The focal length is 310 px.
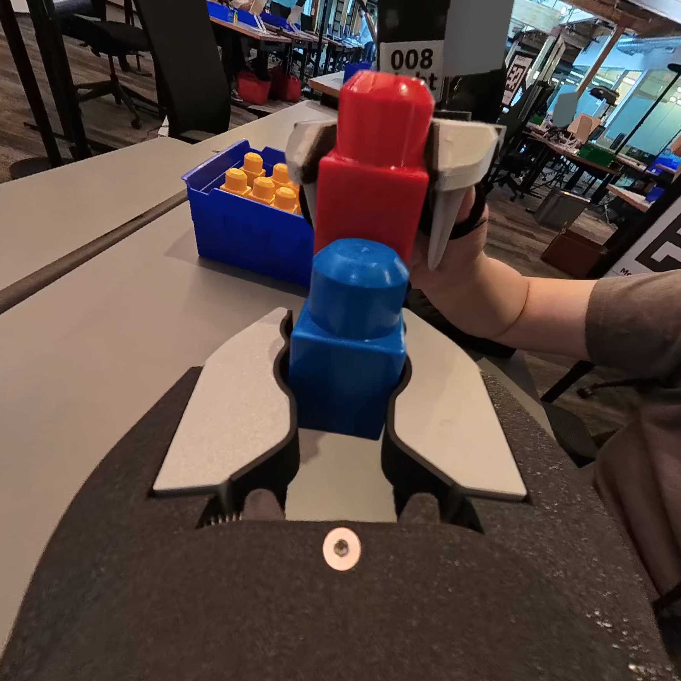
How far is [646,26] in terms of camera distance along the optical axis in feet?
14.729

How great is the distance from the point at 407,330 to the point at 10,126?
3.023 metres

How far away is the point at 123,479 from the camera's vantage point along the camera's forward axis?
64 mm

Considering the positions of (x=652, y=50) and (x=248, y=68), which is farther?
(x=652, y=50)

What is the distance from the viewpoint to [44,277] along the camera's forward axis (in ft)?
1.064

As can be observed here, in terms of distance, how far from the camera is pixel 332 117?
146.2 cm

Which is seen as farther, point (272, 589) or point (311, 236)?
point (311, 236)

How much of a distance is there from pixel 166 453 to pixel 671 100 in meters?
7.457

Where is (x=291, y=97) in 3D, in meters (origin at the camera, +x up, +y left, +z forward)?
(3.680, 0.724, 4.601)

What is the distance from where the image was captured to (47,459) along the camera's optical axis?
0.220m

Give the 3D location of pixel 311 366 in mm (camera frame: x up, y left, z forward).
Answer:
(-7, 8, 92)

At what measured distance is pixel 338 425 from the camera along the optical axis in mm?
105

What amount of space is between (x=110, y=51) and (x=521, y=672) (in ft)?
11.174

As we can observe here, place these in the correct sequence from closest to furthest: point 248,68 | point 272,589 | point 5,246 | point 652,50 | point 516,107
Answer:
point 272,589 → point 5,246 → point 516,107 → point 248,68 → point 652,50

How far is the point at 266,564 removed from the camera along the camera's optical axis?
4.9 centimetres

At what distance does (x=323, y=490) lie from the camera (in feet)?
0.840

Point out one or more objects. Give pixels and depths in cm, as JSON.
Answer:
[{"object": "blue mega block", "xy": [349, 345], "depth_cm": 8.6}, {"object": "red mega block", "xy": [376, 168], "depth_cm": 8.6}, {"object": "grey table", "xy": [94, 321], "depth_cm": 30.5}]

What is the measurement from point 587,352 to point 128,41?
326.1 centimetres
